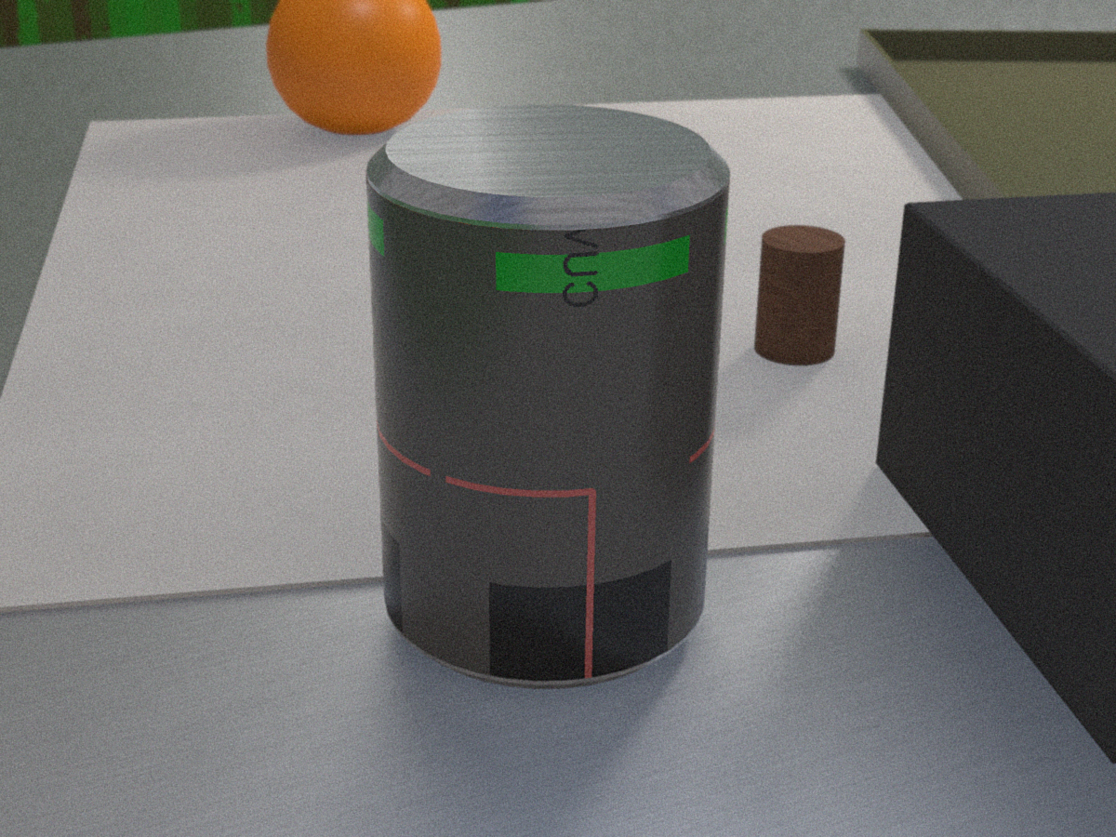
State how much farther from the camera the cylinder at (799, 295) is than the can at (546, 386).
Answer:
18.1 cm
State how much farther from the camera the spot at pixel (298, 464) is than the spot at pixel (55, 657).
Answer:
8.1 cm
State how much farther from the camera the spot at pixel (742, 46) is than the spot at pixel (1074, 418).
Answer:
57.5 cm
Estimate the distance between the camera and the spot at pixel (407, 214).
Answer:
30.4 cm
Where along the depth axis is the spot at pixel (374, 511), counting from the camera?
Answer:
41.2 cm
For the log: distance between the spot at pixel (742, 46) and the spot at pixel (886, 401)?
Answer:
51.7 cm
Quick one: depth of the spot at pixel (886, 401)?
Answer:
42.6 cm
